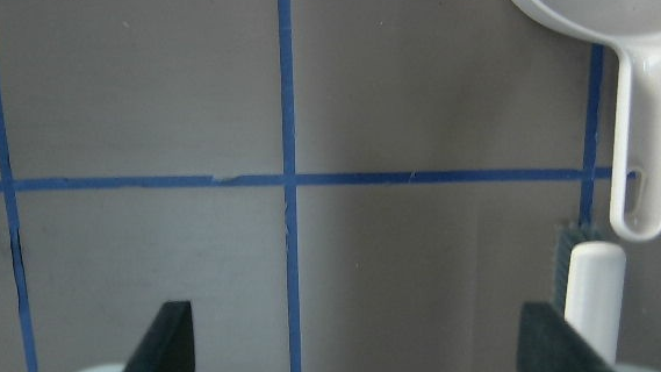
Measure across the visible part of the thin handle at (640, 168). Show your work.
Physical size ≈ 14.2 cm
Edges: (636, 241), (648, 48)
Apparent size = √((648 − 636)² + (241 − 48)²) = 193 px
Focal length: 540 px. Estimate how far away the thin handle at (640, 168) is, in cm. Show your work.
Distance from the camera = focal length × physical size ÷ apparent size = 540 × 14.2 ÷ 193 = 39.7 cm
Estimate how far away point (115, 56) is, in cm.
42.9
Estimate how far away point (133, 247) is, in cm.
45.2
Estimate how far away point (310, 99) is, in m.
0.428
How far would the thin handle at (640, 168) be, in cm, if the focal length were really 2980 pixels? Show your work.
Distance from the camera = focal length × physical size ÷ apparent size = 2980 × 14.2 ÷ 193 = 219.3 cm
